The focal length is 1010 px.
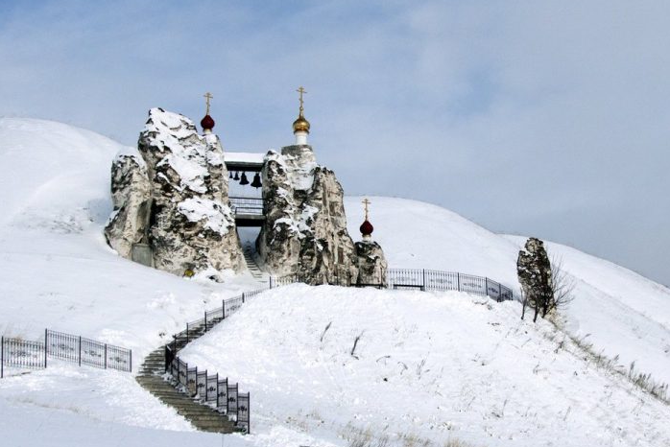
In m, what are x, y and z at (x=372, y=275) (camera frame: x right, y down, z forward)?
(2.08, 2.84, 54.48)

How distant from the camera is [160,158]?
5497 centimetres

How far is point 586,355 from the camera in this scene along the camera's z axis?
43.2 meters

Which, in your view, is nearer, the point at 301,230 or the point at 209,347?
the point at 209,347

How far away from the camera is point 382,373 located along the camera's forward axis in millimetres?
38150

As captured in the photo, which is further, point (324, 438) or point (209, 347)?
point (209, 347)

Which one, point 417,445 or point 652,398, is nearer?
point 417,445

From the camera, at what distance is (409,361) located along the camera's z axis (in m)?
39.0

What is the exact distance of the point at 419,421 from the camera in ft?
111

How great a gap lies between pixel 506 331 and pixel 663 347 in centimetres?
1739

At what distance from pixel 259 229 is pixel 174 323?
21306 mm

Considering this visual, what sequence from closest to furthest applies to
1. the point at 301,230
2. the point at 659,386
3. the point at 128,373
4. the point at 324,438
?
the point at 324,438, the point at 128,373, the point at 659,386, the point at 301,230

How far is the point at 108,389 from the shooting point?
102ft

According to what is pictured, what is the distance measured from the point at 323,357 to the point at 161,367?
623 centimetres

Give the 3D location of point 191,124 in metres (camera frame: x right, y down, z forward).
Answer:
(-8.19, -5.70, 58.40)

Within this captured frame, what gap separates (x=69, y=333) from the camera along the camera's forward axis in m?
39.9

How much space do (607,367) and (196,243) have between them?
71.8 ft

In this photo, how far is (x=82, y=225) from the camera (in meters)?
57.7

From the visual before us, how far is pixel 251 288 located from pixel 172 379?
649 inches

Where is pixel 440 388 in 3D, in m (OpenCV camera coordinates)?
(3.91, 6.11, 37.14)

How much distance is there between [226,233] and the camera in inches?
2107

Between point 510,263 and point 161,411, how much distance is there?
42817mm

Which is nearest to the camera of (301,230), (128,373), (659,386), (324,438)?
(324,438)
